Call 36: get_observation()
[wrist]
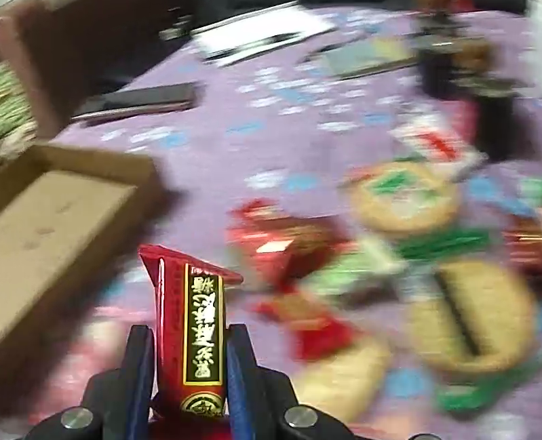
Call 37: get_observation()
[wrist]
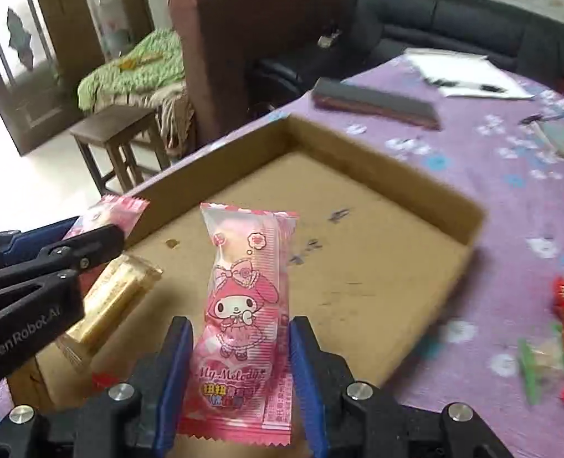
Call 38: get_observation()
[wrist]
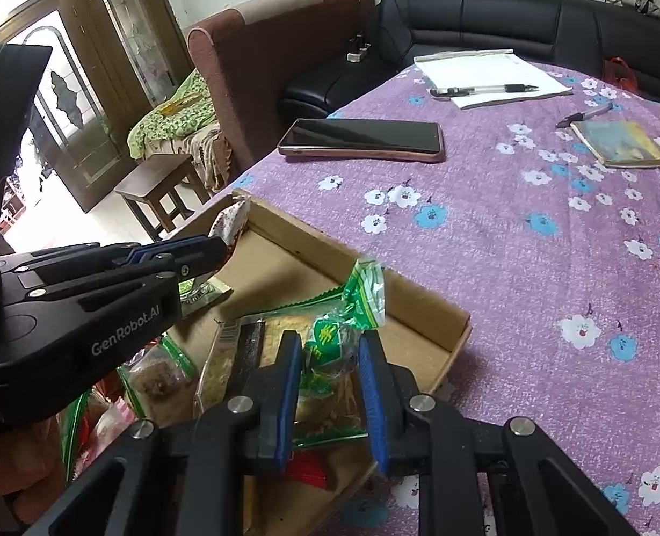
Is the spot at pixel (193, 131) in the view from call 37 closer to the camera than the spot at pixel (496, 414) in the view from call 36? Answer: No
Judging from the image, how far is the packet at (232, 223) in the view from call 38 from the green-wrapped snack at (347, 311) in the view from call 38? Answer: 10 cm
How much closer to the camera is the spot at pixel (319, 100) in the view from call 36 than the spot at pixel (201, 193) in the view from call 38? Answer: 82 cm
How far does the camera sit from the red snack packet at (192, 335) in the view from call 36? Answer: 11 cm
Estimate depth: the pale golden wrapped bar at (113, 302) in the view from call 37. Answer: 20 cm
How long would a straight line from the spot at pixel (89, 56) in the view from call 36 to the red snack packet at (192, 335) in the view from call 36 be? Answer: 153 cm
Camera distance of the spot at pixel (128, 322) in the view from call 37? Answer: 20 cm
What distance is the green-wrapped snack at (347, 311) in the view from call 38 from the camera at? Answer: 12 cm
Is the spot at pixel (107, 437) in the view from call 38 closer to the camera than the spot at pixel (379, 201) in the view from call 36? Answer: Yes
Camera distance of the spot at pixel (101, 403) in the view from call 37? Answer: 6 cm
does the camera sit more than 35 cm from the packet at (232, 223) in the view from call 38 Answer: No
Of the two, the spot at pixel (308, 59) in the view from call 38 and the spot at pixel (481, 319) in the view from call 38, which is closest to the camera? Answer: The spot at pixel (481, 319) in the view from call 38
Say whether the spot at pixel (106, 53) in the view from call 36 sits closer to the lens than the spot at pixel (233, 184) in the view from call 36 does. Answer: No
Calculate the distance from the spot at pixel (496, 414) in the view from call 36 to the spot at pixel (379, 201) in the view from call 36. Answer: 16 cm
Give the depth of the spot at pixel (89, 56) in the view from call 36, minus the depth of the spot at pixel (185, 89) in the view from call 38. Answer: -76 cm
